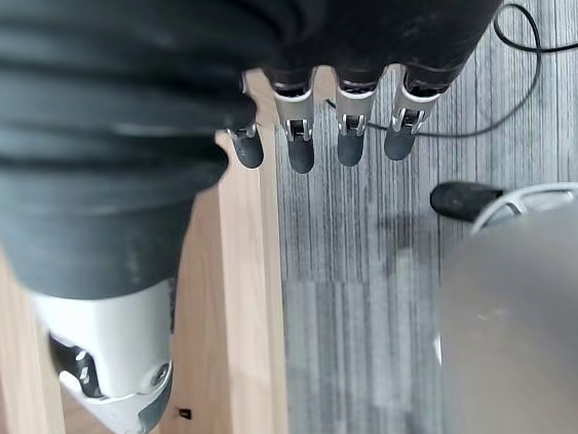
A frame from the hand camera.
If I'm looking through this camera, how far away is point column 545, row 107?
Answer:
About 0.526 metres.
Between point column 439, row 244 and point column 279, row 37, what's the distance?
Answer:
About 0.607 metres.
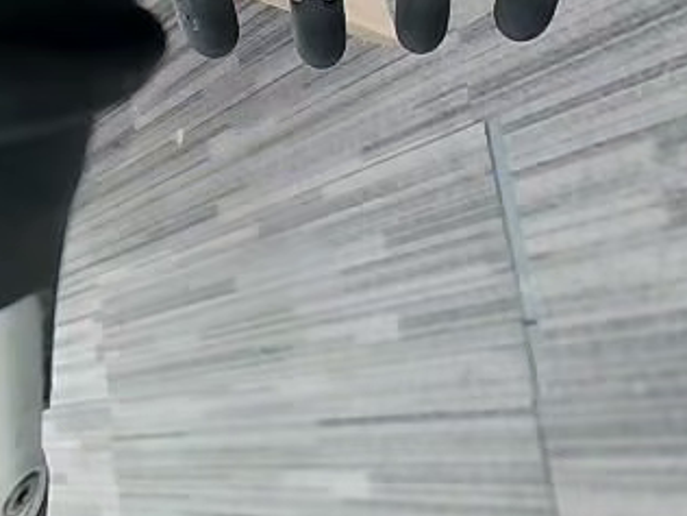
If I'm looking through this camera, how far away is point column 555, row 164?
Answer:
About 0.721 metres.
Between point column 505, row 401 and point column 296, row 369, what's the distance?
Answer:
About 0.327 metres.
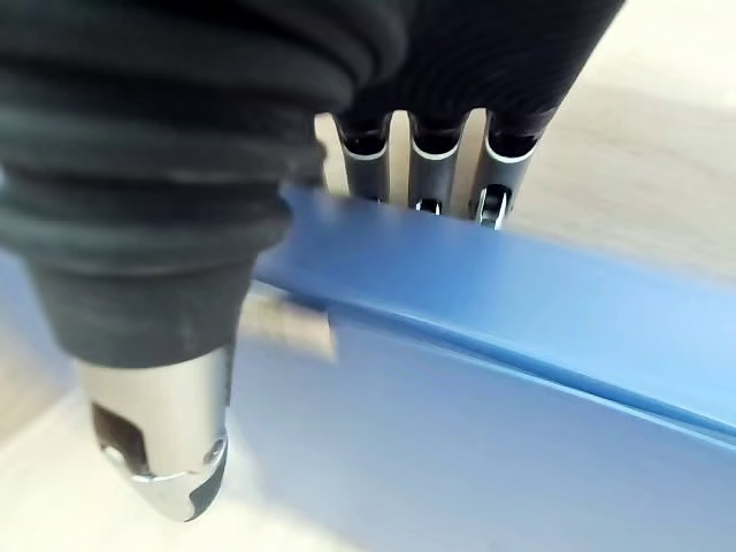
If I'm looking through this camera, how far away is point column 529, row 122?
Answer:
About 0.113 metres.
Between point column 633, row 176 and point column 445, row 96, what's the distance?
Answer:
About 0.116 metres.
